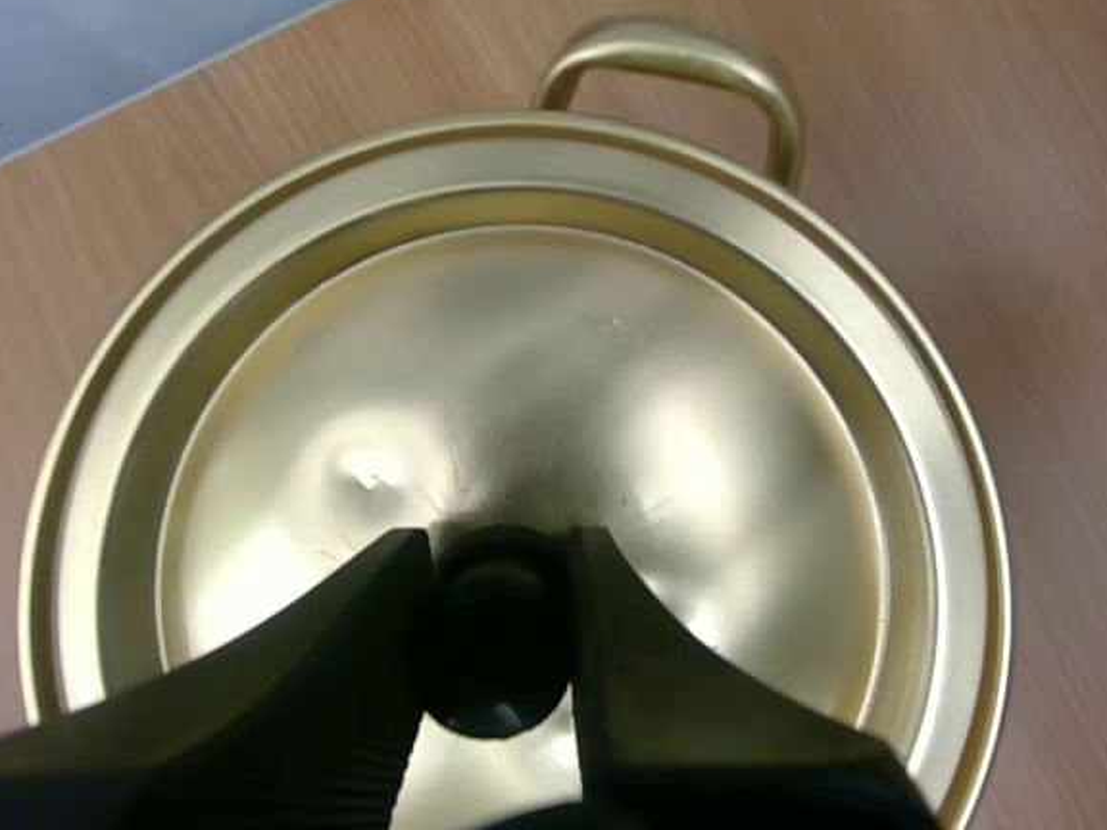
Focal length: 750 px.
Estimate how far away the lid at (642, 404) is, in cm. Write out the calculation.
Actual size ≈ 16.1 cm
Endpoints: (103, 343), (978, 442)
Apparent size = sqrt((978 - 103)^2 + (442 - 343)^2) = 881 px
Distance from the camera = focal length * actual size / apparent size = 750 * 16.1 / 881 = 13.7 cm
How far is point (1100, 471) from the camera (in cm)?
21.3
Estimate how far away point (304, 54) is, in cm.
23.1
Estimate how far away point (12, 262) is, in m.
0.229
